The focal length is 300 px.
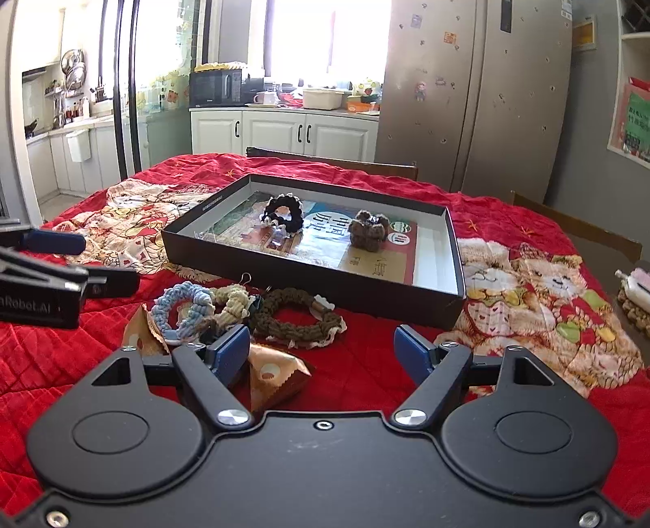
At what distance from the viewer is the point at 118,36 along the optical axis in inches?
43.45

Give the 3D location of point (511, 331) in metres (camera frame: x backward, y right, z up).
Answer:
(-0.254, 0.188, -0.076)

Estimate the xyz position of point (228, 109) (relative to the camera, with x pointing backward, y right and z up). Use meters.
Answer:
(-1.791, -0.638, 0.981)

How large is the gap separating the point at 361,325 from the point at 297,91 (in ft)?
6.75

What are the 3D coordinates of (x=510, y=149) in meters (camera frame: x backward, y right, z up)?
(-1.168, 0.884, 0.501)

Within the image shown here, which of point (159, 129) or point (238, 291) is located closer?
point (238, 291)

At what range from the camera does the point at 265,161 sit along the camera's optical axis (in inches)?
25.90

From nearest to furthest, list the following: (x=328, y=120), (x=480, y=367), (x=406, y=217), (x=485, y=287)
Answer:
1. (x=480, y=367)
2. (x=485, y=287)
3. (x=406, y=217)
4. (x=328, y=120)

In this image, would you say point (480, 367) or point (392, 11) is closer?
point (480, 367)

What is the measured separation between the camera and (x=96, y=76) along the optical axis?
2.36 meters

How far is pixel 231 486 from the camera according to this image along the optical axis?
1.45 inches

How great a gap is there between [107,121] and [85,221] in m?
2.32

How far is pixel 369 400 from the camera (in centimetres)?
19.6

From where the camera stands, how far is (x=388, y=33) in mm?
1066

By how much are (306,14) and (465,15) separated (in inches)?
52.82

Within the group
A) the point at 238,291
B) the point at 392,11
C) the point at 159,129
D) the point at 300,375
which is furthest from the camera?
the point at 159,129

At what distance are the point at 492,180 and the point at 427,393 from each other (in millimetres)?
1489

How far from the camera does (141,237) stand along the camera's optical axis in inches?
13.61

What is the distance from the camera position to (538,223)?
49.8 cm

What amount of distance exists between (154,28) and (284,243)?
218.3 cm

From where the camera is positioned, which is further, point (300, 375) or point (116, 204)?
point (116, 204)

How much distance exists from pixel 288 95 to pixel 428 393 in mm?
2132

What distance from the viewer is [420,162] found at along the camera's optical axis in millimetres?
1341
